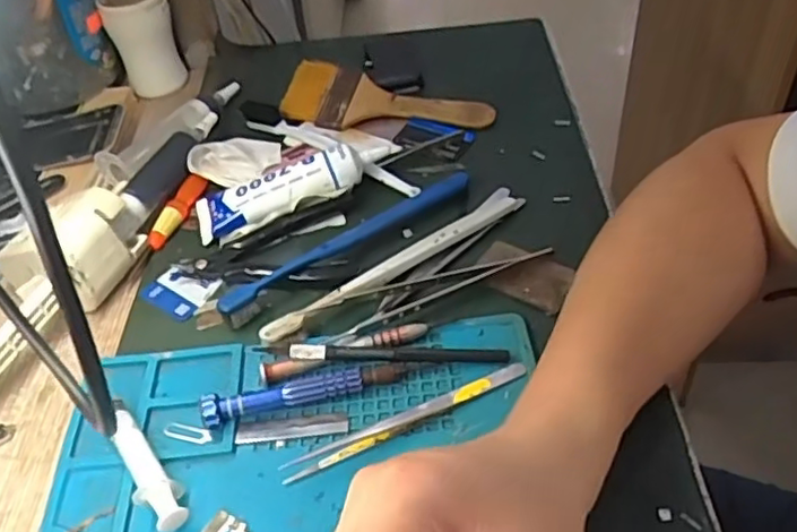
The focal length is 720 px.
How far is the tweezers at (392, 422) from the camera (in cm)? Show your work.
Opposite edges: (285, 478), (526, 371)
Actual size parallel to the image plane ≈ 13.3 cm
Size in the image = √((526 − 285)² + (478 − 371)²) = 264 px
Distance = focal length × actual size / size in the image = 720 × 13.3 / 264 = 36.3 cm
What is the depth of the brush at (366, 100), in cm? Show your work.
Opposite edges: (290, 81), (492, 124)
Actual size parallel to the image plane ≈ 16.1 cm
Size in the image = √((492 − 290)² + (124 − 81)²) = 207 px
Distance = focal length × actual size / size in the image = 720 × 16.1 / 207 = 56.0 cm
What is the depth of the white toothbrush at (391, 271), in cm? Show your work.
Opposite edges: (260, 339), (511, 196)
Actual size parallel to the image plane ≈ 17.6 cm
Size in the image = √((511 − 260)² + (339 − 196)²) = 289 px
Distance = focal length × actual size / size in the image = 720 × 17.6 / 289 = 43.8 cm
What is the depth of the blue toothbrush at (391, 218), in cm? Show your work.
Opposite edges: (222, 317), (464, 172)
Actual size parallel to the image plane ≈ 17.7 cm
Size in the image = √((464 − 222)² + (317 − 172)²) = 282 px
Distance = focal length × actual size / size in the image = 720 × 17.7 / 282 = 45.2 cm
